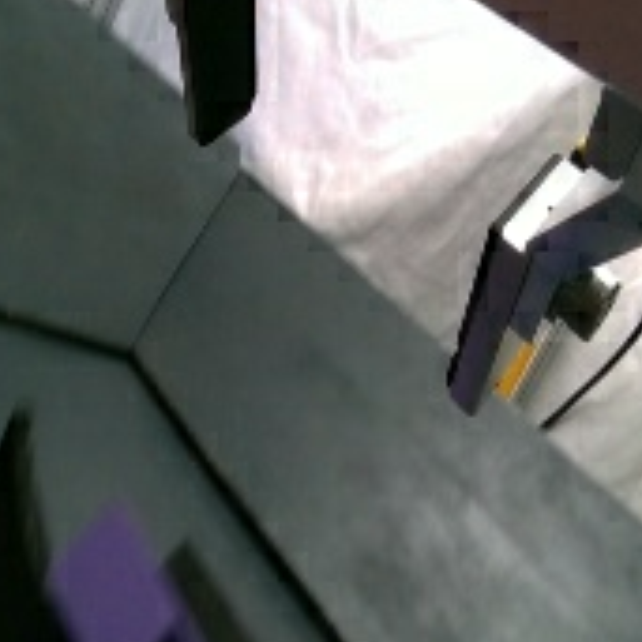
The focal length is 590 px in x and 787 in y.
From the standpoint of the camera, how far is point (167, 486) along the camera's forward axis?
14.28 inches

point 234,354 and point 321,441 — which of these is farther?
point 234,354

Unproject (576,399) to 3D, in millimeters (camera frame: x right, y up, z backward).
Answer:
(224, -52, -524)

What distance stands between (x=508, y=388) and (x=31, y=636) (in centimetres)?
44.2

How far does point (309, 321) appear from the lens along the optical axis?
19.43 inches

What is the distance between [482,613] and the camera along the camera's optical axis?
0.35 metres

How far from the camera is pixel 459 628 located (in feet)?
1.14

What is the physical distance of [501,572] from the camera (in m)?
0.37

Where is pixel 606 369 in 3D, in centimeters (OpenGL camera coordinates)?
(24.1, -3.1, -50.5)

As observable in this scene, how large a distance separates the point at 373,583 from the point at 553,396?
260 mm

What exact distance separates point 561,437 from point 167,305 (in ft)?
1.16

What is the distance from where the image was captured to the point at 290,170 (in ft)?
2.22

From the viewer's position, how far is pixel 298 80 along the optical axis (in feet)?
2.33

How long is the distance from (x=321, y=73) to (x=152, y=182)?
0.900 ft

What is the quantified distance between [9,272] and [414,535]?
0.975 ft

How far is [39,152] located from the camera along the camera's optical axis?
41.0 centimetres

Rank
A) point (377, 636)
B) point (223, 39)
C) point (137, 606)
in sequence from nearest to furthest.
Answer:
point (137, 606)
point (223, 39)
point (377, 636)

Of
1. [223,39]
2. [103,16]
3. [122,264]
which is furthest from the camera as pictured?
[103,16]

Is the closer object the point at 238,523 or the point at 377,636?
the point at 377,636

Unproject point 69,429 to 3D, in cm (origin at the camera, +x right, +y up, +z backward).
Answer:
(-14.8, -4.8, -33.7)

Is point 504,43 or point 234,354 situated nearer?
point 234,354

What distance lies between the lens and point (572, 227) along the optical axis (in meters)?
0.10

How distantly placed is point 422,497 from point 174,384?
0.19 metres
